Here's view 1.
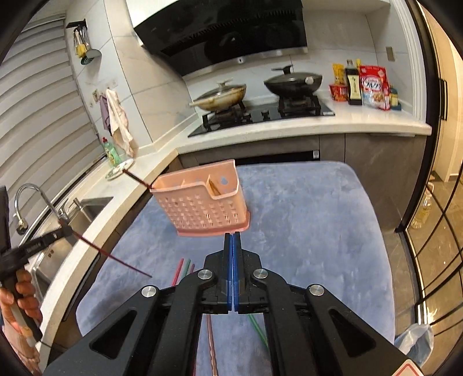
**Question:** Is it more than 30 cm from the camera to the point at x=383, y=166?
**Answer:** Yes

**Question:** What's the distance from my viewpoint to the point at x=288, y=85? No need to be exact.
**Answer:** Around 70 cm

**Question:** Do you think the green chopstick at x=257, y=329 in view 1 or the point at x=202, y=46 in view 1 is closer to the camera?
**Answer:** The green chopstick at x=257, y=329 in view 1

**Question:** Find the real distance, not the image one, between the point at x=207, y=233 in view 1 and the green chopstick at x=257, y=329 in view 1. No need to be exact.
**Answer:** Around 25 cm

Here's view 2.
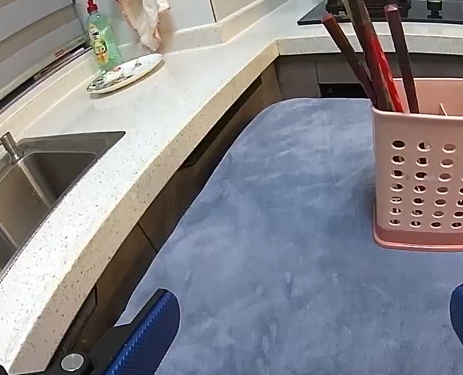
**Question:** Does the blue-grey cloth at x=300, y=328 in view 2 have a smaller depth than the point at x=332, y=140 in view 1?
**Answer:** Yes

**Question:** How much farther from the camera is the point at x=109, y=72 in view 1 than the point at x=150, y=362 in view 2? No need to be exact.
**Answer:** 54 cm

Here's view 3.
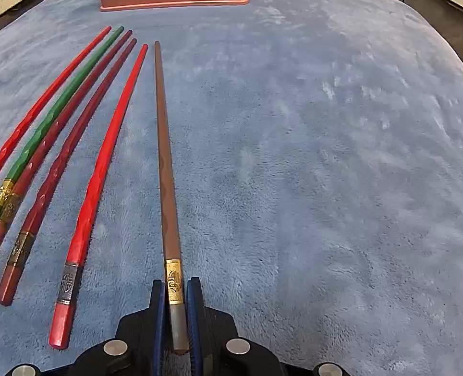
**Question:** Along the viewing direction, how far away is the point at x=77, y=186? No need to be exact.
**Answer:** Around 15 cm

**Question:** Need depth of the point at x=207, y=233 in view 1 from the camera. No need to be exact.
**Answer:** Around 41 cm

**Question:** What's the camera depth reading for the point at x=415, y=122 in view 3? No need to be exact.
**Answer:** Around 19 cm

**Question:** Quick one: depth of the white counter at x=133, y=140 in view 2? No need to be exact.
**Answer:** Around 49 cm

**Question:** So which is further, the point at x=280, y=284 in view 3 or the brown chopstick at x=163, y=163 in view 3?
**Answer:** The brown chopstick at x=163, y=163 in view 3

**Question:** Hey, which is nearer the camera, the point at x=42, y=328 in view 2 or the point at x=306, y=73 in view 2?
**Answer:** The point at x=42, y=328 in view 2

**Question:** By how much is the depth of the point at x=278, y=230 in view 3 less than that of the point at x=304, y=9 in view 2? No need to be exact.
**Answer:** 77 cm

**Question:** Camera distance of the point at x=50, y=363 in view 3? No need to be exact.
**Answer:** Around 9 cm

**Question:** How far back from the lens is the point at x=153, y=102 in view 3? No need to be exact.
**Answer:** Around 19 cm

